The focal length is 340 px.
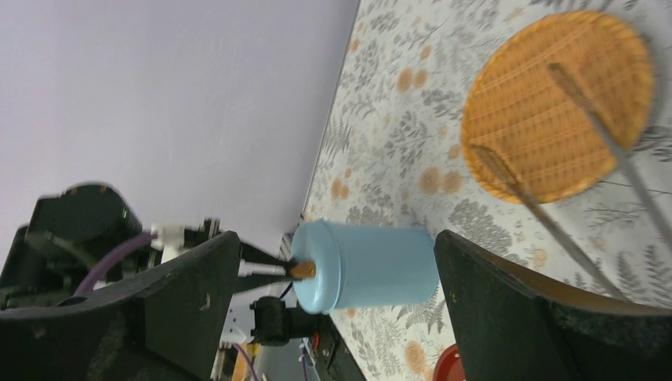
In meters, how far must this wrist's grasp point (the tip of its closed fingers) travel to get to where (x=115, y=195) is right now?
0.23

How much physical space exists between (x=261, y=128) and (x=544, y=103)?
0.64m

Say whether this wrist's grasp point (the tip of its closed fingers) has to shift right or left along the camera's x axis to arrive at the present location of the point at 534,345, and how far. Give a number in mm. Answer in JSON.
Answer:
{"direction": "right", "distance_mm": 44}

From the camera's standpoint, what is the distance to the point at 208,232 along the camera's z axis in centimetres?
31.3

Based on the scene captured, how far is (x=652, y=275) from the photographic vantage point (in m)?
0.25

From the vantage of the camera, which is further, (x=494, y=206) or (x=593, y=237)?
(x=494, y=206)

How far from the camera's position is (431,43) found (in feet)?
1.65

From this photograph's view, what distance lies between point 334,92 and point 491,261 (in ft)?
2.66

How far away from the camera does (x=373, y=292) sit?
1.304 feet

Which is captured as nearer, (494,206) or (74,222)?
(74,222)

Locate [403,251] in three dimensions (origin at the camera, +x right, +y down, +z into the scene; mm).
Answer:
(79, 69, 419)

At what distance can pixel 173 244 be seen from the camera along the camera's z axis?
0.27 m

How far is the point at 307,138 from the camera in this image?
0.89 meters

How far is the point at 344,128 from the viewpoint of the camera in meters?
0.71

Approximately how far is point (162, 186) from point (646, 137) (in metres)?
0.85

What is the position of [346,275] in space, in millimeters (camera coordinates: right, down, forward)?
(8, 87, 373)

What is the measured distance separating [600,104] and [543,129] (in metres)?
0.05

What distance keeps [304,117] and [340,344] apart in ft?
1.75

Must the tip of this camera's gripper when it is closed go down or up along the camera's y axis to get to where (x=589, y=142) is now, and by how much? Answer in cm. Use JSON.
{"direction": "up", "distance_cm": 6.2}

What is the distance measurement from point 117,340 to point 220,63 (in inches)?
30.60

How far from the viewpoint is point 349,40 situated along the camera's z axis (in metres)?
0.75

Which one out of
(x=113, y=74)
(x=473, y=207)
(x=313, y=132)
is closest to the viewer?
(x=473, y=207)

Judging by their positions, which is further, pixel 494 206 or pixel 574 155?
pixel 494 206

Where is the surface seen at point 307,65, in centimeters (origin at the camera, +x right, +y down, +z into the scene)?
(-7.5, -30.8, 81.9)

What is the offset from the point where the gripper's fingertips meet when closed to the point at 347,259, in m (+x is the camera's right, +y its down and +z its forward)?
(0.010, 0.053, 0.226)

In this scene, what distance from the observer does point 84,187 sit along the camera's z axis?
281 mm

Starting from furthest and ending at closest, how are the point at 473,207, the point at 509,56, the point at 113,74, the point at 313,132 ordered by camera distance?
the point at 313,132 → the point at 113,74 → the point at 473,207 → the point at 509,56
